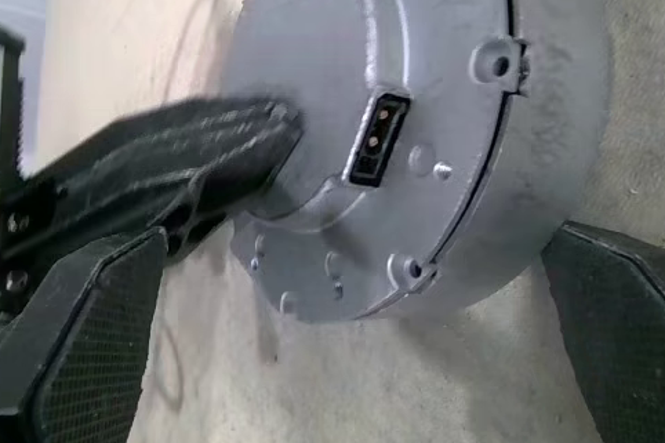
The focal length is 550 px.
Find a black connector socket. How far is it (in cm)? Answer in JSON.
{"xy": [375, 137], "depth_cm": 9.4}
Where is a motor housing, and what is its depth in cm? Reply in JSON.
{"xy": [545, 146], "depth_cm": 8.3}
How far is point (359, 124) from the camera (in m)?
0.095
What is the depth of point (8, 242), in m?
0.130
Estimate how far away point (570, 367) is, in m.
0.093
